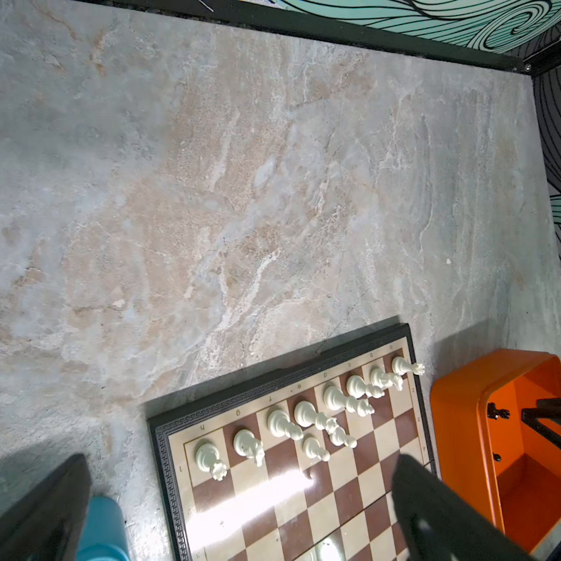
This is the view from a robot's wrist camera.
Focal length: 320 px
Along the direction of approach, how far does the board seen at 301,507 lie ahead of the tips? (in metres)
0.105m
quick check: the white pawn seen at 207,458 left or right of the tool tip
Left
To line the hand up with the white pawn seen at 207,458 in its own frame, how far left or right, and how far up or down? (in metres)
0.022m left and 0.122m down
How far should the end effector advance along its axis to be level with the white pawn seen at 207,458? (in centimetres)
9.5cm
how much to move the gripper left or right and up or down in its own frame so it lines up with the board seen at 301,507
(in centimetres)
5.5cm right and 19.6cm down
